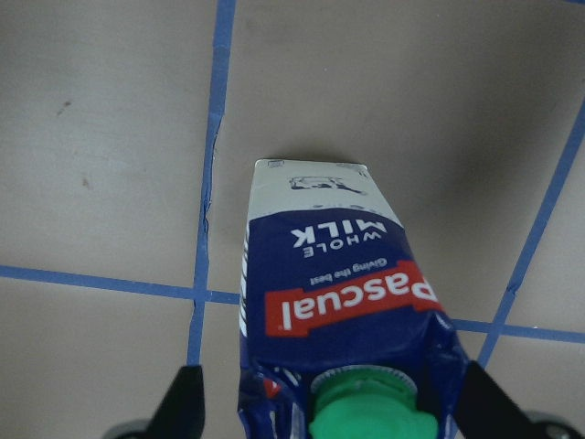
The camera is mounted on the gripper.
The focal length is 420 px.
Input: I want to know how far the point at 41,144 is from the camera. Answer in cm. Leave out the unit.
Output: 27.3
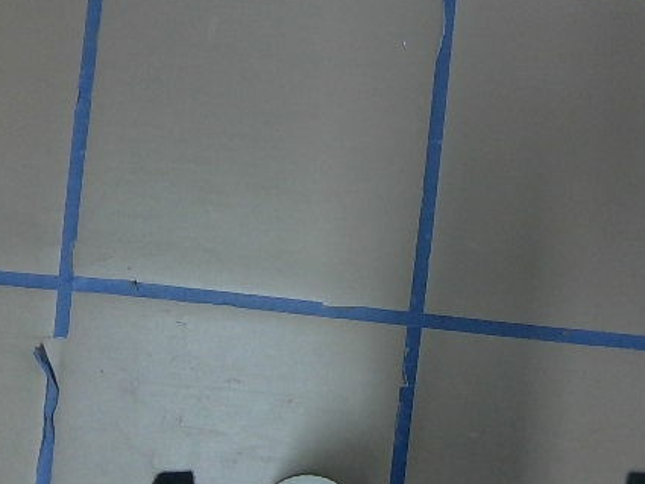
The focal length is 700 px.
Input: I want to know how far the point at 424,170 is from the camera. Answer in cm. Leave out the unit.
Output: 47.5
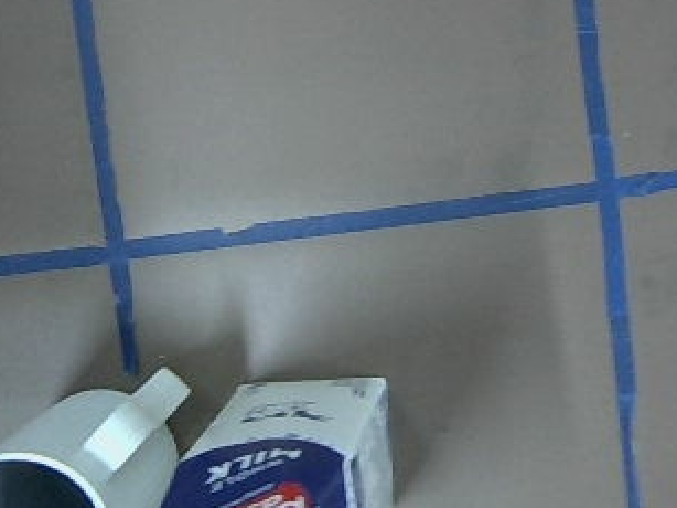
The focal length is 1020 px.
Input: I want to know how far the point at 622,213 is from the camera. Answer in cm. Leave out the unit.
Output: 48.5
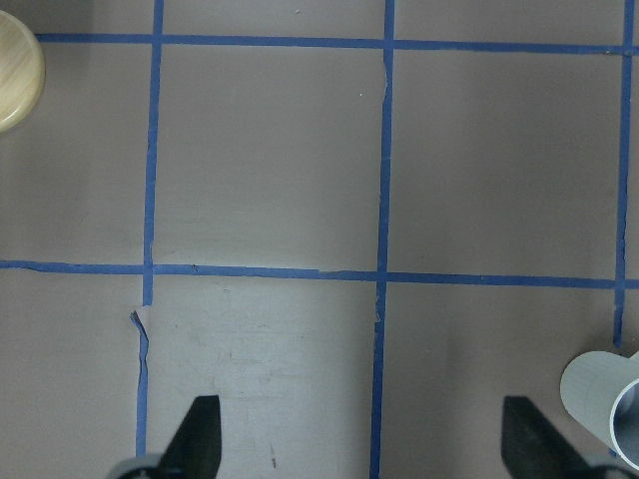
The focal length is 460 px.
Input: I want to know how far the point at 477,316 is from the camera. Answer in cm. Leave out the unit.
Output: 47.0
